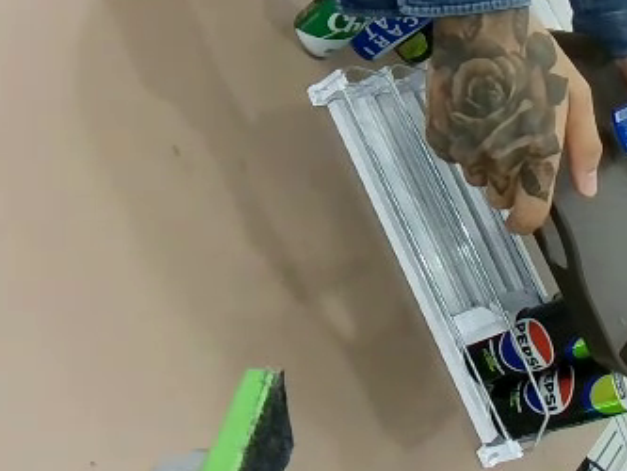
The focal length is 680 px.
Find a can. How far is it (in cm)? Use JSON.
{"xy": [324, 29], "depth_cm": 61.8}
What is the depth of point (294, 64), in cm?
61.5
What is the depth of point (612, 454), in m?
1.007
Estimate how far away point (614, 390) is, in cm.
50.5
